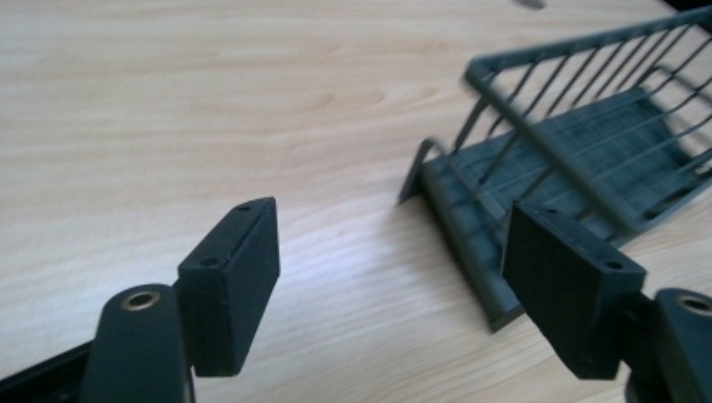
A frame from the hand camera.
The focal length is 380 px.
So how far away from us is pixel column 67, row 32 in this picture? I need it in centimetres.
Approx. 26.9 cm.
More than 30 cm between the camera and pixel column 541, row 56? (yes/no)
No.
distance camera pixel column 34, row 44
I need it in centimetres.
Approx. 25.6 cm.
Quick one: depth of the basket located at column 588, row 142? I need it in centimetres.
Approx. 26.0 cm.
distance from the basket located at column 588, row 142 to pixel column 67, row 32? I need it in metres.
Approx. 0.376 m.
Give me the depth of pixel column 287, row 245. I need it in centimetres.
Approx. 20.6 cm.
